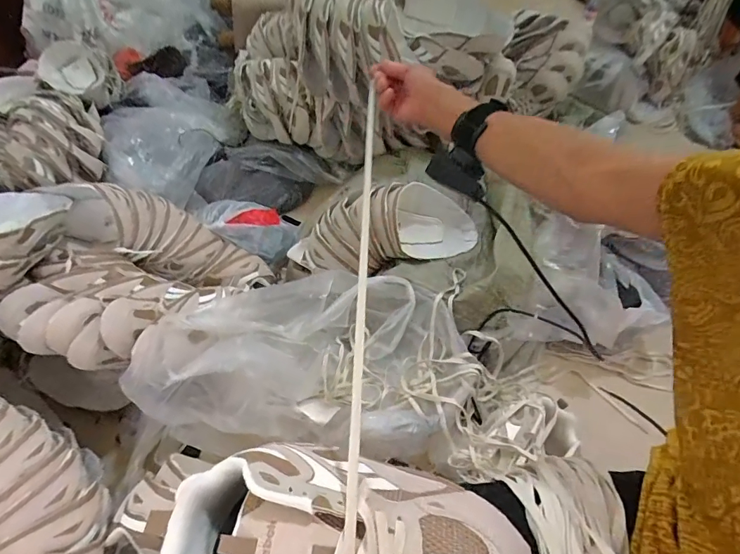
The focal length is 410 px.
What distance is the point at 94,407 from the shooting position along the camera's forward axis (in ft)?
2.412

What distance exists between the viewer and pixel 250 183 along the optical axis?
1078 mm

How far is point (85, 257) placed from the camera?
2.334 ft

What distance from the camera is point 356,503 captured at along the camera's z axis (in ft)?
0.946

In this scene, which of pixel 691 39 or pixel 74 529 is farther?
pixel 691 39

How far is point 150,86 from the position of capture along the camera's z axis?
1194 millimetres

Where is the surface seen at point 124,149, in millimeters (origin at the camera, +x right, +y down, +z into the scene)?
(-643, -334, 1062)

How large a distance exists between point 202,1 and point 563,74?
1.197 m

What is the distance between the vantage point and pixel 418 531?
0.288 metres

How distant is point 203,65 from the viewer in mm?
1409

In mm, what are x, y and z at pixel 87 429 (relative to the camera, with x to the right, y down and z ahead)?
(-526, 284, 757)

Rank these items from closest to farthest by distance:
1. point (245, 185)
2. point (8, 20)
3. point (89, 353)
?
1. point (89, 353)
2. point (245, 185)
3. point (8, 20)

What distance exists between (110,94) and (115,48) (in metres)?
0.405

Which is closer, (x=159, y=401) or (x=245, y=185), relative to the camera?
(x=159, y=401)

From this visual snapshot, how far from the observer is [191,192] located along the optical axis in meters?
1.069

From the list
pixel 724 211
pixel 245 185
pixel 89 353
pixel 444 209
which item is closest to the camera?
pixel 724 211

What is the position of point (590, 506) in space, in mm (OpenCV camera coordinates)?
(171, 178, 315)

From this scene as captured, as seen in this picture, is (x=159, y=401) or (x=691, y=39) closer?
(x=159, y=401)

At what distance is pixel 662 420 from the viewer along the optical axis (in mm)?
726

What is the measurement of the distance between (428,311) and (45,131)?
37.95 inches

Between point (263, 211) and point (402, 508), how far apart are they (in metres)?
0.846

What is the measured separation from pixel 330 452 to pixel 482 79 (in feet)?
3.115

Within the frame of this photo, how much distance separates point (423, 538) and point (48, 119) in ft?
3.799
